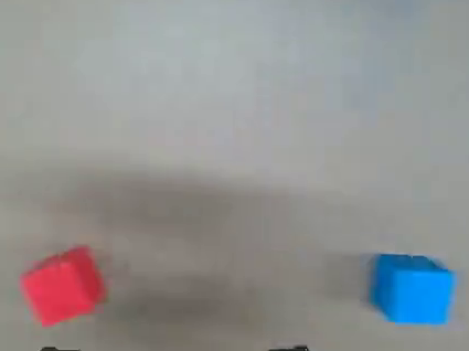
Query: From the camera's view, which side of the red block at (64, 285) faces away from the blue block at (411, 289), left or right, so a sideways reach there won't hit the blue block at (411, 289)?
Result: left
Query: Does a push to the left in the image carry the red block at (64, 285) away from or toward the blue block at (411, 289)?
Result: away from
